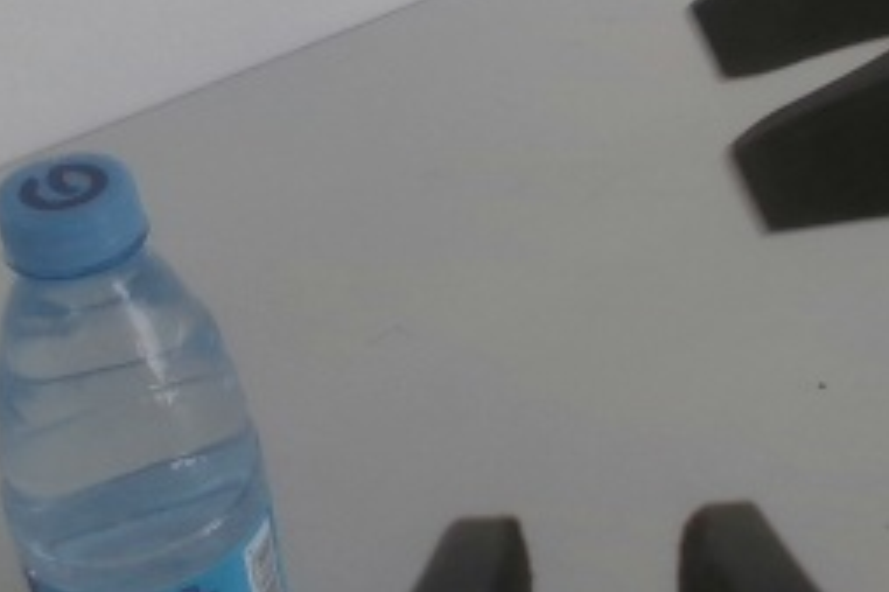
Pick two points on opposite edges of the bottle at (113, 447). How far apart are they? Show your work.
Physical size ≈ 6.1 cm
Edges: (2, 473), (247, 416)
Apparent size = √((247 - 2)² + (473 - 416)²) = 252 px
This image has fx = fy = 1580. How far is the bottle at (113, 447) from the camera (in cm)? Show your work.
Depth = focal length × physical size / apparent size = 1580 × 6.1 / 252 = 38.2 cm
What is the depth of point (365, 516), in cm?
50.7
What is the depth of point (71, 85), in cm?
70.0
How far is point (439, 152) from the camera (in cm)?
69.6
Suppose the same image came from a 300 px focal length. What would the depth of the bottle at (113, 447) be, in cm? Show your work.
Depth = focal length × physical size / apparent size = 300 × 6.1 / 252 = 7.3 cm
